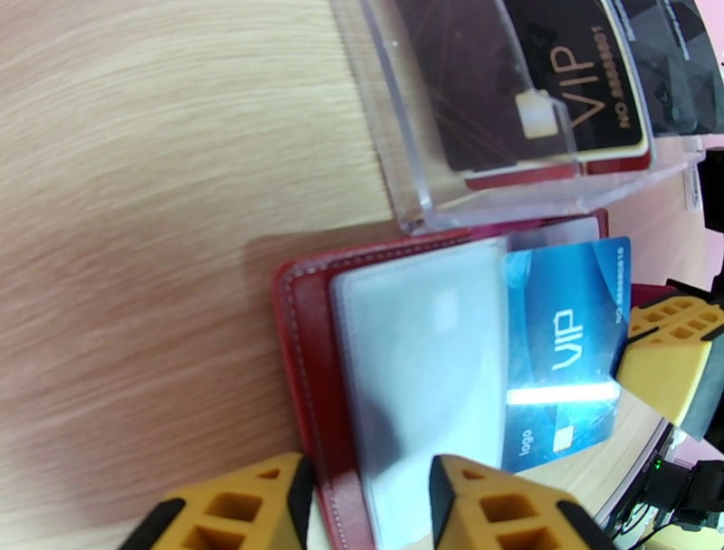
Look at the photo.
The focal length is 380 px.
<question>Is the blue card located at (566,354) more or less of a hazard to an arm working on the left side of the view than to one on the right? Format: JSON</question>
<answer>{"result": "less"}</answer>
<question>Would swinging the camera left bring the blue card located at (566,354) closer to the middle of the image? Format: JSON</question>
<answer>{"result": "no"}</answer>
